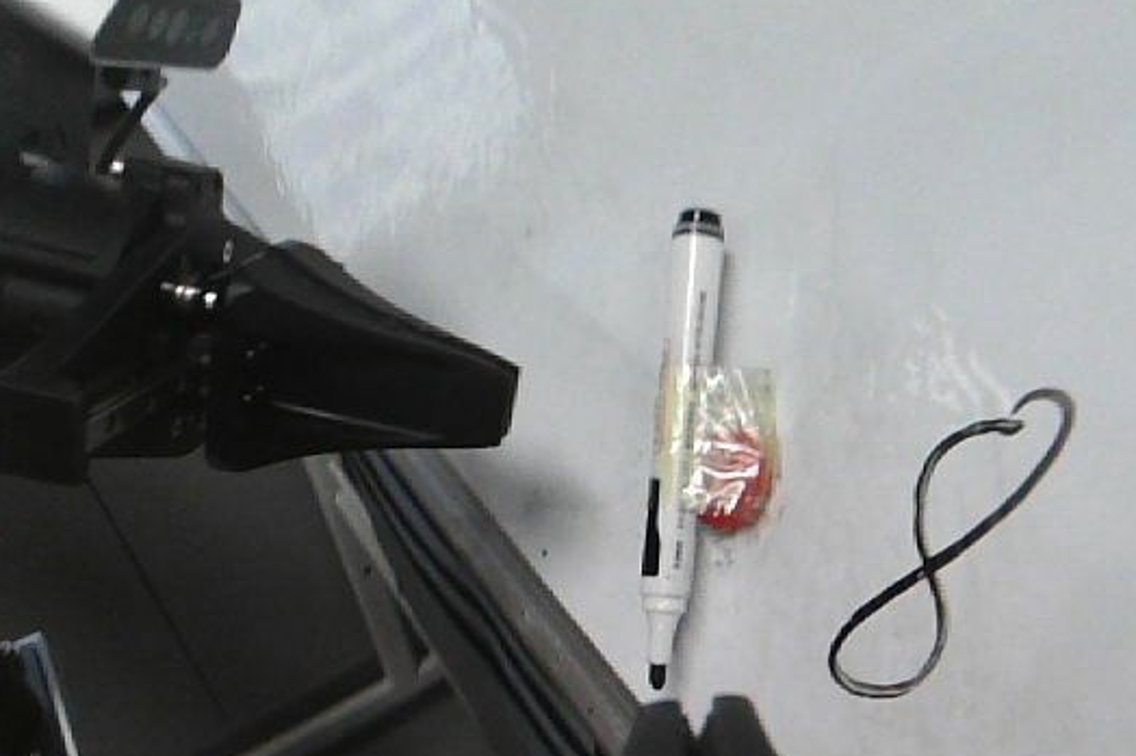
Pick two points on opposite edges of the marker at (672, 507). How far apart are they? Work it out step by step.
Physical span ≈ 14.5 cm
Edge pixels: (656, 687), (701, 209)
Span in pixels = sqrt((701 - 656)^2 + (687 - 209)^2) = 480 px
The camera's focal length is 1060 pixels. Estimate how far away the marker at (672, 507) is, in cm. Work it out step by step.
Distance from the camera = focal length * physical span / span in pixels = 1060 * 14.5 / 480 = 32.0 cm
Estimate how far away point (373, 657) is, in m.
1.367
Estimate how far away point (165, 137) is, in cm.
67.4
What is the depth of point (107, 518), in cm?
107.7
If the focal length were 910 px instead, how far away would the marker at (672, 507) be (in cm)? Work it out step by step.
Distance from the camera = focal length * physical span / span in pixels = 910 * 14.5 / 480 = 27.5 cm
